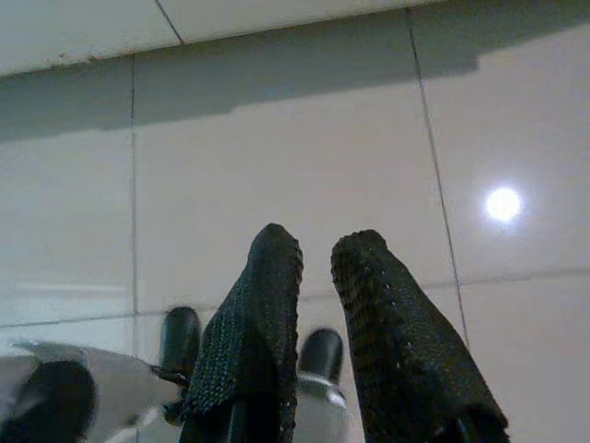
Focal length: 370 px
Judging by eye, the point at x=175, y=20 is 65.7 centimeters from the camera.
The point at x=137, y=385 sits 40.2 centimeters from the camera.
A straight line from the point at x=154, y=185 to the point at x=137, y=385 would be 41.9 centimeters long.
The point at x=565, y=276 and the point at x=127, y=109 sit about 87.0 centimeters from each other.
The distance from the camera to the point at x=154, y=185 is 72.4 centimeters.
